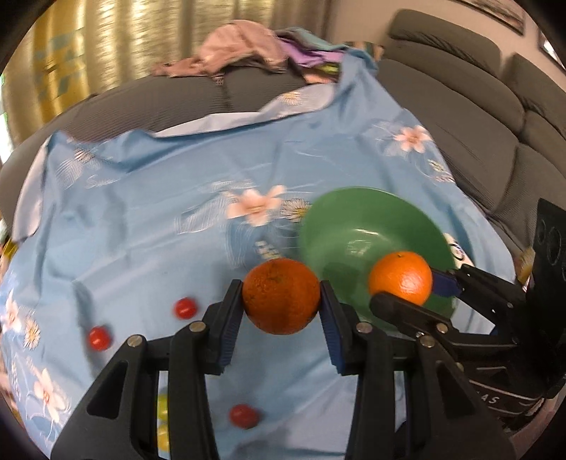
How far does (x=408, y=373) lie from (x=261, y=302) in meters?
0.072

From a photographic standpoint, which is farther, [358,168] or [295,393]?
[358,168]

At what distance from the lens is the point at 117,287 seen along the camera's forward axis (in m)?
0.233

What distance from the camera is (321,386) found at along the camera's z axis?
6.53 inches

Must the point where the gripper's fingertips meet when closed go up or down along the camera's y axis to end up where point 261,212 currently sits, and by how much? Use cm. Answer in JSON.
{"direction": "up", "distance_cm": 6.2}

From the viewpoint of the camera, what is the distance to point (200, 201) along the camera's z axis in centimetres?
34.8

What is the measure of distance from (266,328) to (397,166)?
575 millimetres

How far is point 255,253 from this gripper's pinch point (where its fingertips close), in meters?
0.141

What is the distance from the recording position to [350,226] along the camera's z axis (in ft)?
1.054

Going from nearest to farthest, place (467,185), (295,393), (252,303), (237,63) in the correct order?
(252,303)
(295,393)
(237,63)
(467,185)

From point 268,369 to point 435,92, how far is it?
0.962 m

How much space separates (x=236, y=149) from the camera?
18.52 inches

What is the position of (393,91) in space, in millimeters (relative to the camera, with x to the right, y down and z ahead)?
(392, -497, 583)

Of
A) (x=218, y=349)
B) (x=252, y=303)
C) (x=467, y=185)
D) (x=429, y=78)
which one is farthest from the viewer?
(x=429, y=78)

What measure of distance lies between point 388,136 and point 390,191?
0.277 m

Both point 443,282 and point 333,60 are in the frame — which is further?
point 333,60

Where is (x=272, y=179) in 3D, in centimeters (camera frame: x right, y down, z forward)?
(-2.0, -9.6, 39.5)

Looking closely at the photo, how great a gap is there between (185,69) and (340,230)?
57.1cm

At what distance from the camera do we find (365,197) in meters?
0.299

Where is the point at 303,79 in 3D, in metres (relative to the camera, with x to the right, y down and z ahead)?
(0.065, -0.496, 0.583)

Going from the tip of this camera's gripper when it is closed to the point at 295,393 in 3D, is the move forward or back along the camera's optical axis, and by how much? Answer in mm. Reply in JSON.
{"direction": "forward", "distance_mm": 36}

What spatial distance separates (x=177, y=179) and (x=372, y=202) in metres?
0.362

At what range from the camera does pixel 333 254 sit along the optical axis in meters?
0.300

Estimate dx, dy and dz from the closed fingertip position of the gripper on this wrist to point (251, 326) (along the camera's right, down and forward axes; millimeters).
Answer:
(-37, 74, 99)

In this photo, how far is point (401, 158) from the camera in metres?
0.549

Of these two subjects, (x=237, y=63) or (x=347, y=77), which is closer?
(x=237, y=63)

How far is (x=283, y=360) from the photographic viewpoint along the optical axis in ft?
0.662
